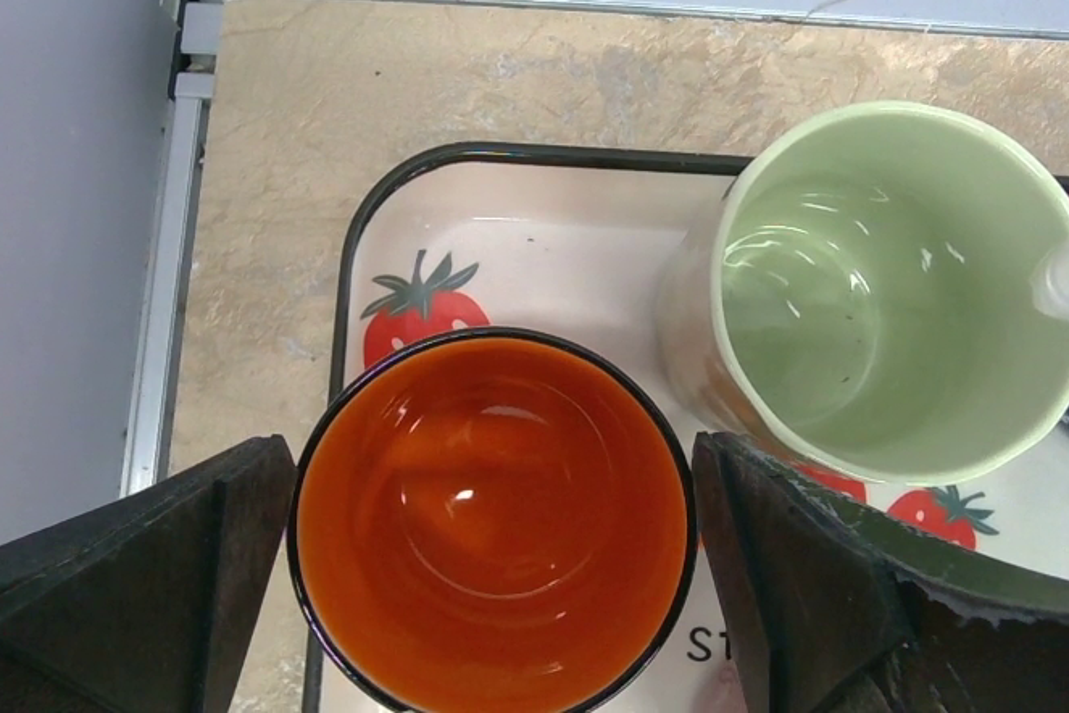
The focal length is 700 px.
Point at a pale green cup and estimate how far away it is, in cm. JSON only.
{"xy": [887, 337], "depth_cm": 22.6}
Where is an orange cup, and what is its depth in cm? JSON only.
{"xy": [492, 534], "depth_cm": 17.7}
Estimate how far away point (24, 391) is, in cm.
22.0
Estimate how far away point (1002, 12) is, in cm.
27.2
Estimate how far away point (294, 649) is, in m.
0.23
